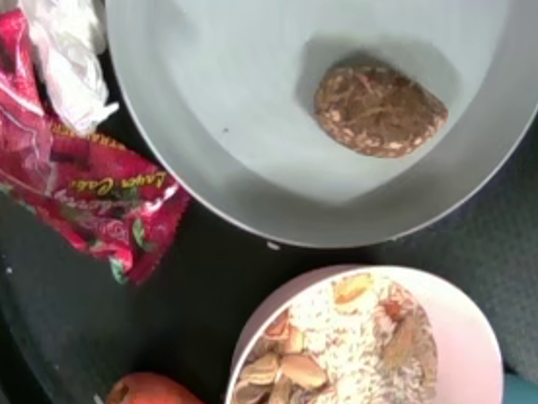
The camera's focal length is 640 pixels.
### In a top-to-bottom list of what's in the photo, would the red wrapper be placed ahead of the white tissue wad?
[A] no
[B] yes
A

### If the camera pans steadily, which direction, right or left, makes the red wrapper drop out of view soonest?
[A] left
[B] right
B

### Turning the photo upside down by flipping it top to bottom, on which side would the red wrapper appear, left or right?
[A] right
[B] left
B

